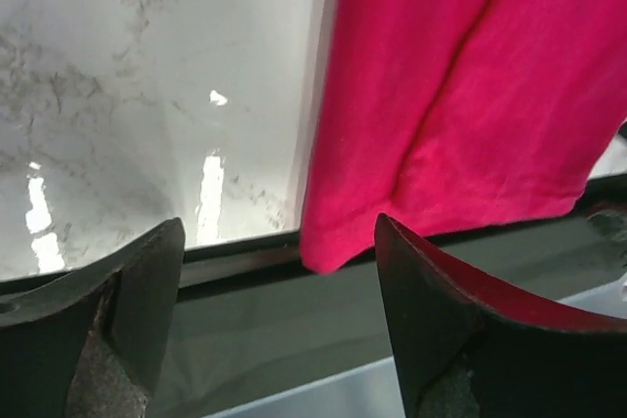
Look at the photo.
end effector advance needed to reach the cloth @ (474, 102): 4.6cm.
the cloth L/R of the fingertips: Right.
